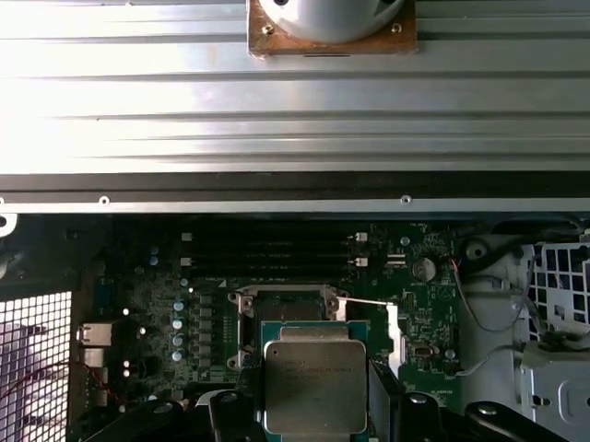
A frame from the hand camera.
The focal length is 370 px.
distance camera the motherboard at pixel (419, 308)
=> about 30.6 centimetres
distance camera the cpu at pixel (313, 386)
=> about 14.5 centimetres
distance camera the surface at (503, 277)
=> about 32.4 centimetres
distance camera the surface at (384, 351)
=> about 30.4 centimetres
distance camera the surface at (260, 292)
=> about 30.8 centimetres
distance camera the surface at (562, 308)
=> about 26.8 centimetres
